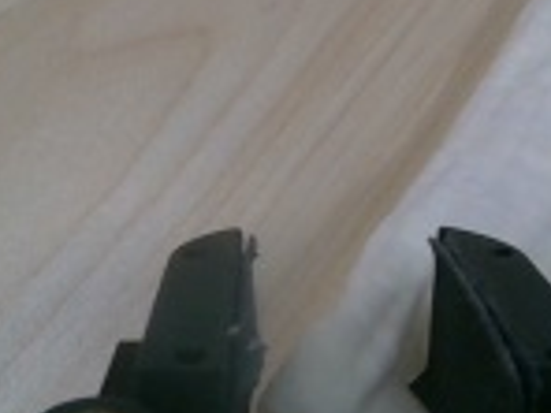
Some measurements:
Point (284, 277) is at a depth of 0.13 m.
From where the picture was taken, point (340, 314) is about 0.10 m away.
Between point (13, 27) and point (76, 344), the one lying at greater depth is point (13, 27).
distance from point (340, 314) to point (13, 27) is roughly 0.08 m
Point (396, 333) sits 0.10 m from the camera.
